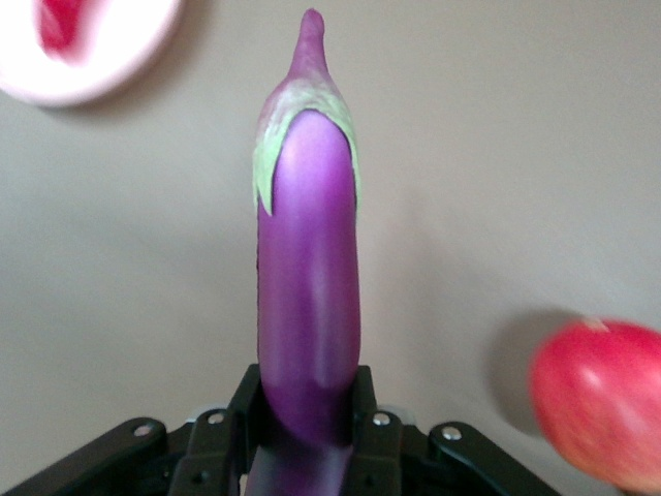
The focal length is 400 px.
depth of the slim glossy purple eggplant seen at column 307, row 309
~12.0 centimeters
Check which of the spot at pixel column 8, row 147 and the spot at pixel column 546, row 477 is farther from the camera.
the spot at pixel column 8, row 147
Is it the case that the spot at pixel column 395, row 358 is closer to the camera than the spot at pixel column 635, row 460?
no
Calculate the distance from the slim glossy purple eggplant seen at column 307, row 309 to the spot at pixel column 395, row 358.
~15.5 centimeters
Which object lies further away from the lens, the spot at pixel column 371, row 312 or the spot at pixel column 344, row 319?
the spot at pixel column 371, row 312
